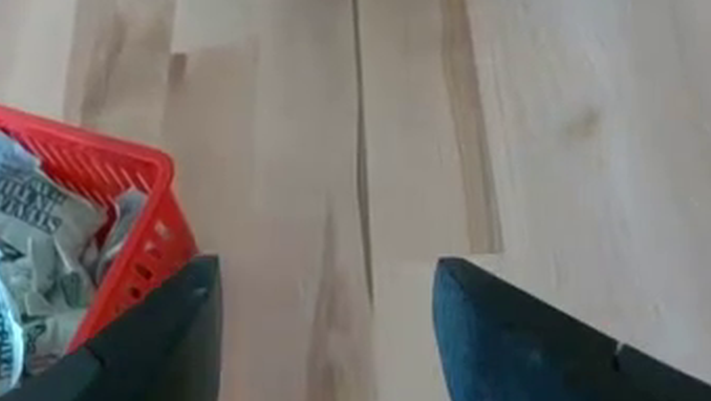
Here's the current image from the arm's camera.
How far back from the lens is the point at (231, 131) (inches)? roughly 10.7in
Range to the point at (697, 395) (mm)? roughly 69mm
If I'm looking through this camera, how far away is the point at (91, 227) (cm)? roughly 24.5cm
